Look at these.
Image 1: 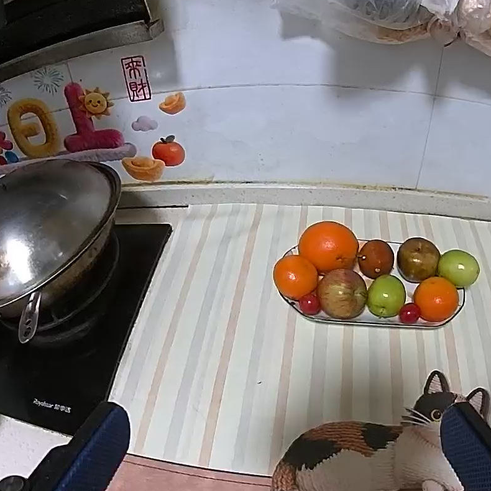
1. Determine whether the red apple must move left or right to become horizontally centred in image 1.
left
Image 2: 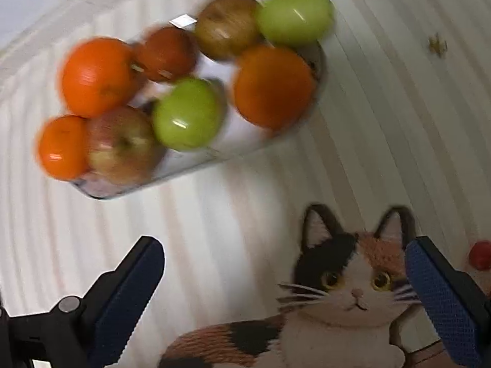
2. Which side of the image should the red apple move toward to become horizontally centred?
right
